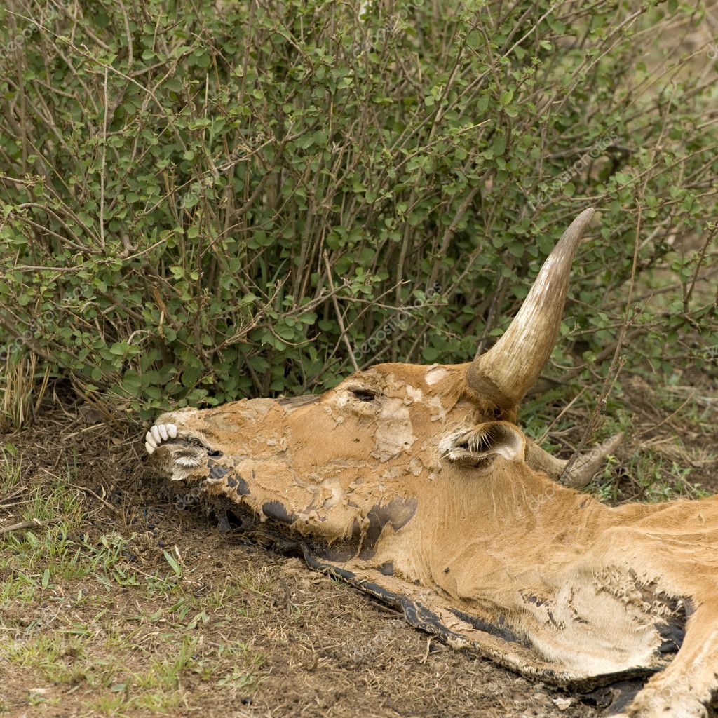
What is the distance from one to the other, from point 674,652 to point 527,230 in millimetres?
4246

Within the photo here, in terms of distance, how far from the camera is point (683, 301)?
33.4ft

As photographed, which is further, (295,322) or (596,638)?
(295,322)

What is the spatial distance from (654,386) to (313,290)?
3340 millimetres

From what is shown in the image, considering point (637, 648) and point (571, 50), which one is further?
point (571, 50)

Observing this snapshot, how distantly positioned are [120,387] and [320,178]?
1.65 meters

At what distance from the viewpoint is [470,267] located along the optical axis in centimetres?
1009

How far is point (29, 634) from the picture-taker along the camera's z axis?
22.6ft

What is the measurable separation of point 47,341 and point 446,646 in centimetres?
290

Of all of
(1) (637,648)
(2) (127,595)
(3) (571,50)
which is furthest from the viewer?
(3) (571,50)

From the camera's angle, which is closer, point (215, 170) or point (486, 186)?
point (215, 170)

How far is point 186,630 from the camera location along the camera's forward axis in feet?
23.4

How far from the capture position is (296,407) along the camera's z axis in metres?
8.45

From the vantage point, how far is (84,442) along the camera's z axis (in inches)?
378

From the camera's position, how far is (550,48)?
8.98 meters

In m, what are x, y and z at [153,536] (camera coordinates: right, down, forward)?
(-0.90, 0.78, 8.44)

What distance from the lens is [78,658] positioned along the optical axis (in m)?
6.60

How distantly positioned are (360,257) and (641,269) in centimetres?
224

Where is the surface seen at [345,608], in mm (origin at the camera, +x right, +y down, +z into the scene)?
(-53, 975, 7512)

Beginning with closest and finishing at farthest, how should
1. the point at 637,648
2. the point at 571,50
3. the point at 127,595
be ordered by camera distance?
the point at 637,648
the point at 127,595
the point at 571,50

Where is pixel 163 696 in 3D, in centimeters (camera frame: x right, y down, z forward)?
(-63, 108, 614)

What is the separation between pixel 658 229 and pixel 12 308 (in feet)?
13.1

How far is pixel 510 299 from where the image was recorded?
11.0 m
